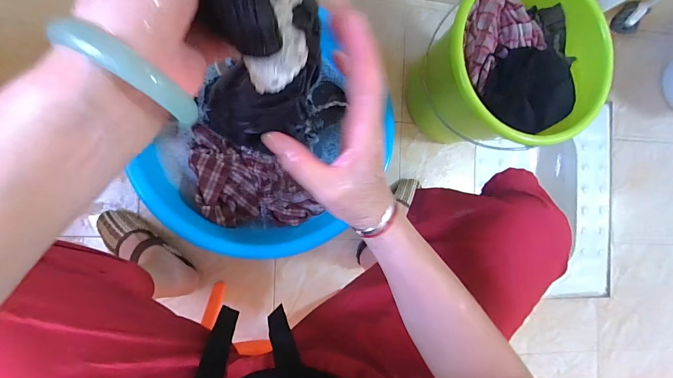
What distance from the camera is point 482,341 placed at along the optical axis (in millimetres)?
309

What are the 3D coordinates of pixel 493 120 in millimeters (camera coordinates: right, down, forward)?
(268, -117, 591)

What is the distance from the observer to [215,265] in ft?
2.587

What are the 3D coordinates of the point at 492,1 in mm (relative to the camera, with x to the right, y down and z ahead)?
(265, -318, 588)

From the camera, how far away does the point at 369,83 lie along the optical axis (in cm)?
22.7

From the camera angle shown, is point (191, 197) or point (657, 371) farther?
point (657, 371)

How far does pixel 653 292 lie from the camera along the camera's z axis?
987mm

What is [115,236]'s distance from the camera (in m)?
0.706

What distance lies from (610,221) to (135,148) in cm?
119.5

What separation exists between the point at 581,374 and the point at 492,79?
2.949 ft

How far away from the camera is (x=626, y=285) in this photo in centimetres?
97.1

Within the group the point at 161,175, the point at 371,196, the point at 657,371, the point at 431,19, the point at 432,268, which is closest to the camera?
the point at 371,196

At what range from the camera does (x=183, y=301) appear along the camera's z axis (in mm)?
762

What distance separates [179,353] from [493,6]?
2.306 feet

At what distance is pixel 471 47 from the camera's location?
1.962 feet

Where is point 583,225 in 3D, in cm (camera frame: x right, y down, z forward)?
(69.9, 10.3, 97.8)

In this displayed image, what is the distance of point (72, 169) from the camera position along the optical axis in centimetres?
15.5

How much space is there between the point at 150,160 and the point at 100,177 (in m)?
0.493

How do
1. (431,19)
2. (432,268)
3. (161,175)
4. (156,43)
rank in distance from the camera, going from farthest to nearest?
(431,19) > (161,175) > (432,268) > (156,43)

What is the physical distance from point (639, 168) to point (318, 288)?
3.343ft

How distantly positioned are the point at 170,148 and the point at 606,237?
1.146m

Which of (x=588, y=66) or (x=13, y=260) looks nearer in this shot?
(x=13, y=260)

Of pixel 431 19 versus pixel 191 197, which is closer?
pixel 191 197
